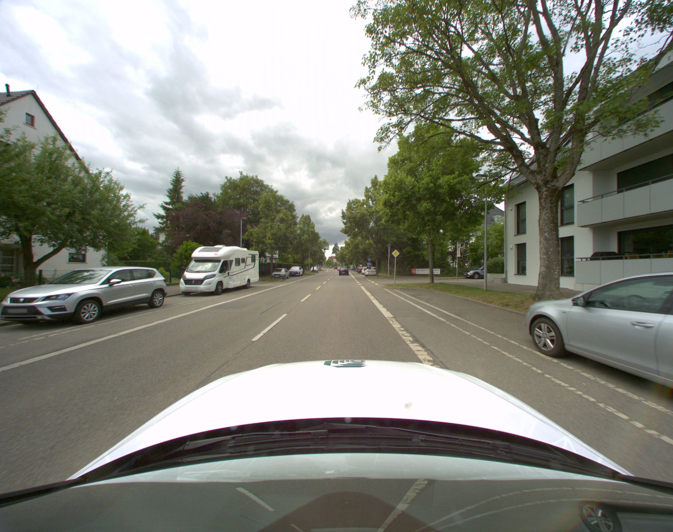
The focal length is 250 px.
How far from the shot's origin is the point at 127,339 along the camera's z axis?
547 cm

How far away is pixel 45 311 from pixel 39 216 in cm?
757

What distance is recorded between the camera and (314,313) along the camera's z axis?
325 inches

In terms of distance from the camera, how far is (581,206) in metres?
12.5

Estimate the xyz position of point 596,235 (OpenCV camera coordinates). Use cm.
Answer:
(1266, -141, 1248)

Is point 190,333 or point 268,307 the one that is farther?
point 268,307

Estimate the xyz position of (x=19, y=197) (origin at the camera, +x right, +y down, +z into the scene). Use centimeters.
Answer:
(-1263, -261, 990)

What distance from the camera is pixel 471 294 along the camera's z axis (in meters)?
11.7

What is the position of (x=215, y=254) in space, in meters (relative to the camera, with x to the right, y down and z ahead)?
(-7.28, -0.56, 14.64)

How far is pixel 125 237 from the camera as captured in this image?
14.7 meters

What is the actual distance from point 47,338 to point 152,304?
413cm

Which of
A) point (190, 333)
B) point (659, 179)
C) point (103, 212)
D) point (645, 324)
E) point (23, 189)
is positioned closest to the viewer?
point (645, 324)

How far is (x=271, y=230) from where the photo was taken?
1074 inches

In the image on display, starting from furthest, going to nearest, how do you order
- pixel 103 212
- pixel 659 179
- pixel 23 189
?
1. pixel 103 212
2. pixel 659 179
3. pixel 23 189

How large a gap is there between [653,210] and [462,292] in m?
7.43

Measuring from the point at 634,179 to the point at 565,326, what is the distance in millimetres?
13383

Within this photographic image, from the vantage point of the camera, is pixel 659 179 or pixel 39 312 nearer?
pixel 39 312

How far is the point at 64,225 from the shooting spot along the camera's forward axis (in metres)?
11.8

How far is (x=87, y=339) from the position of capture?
18.1 ft

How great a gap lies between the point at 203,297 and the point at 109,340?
8.09 m

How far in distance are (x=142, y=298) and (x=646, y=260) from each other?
1894 centimetres

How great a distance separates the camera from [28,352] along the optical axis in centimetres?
468
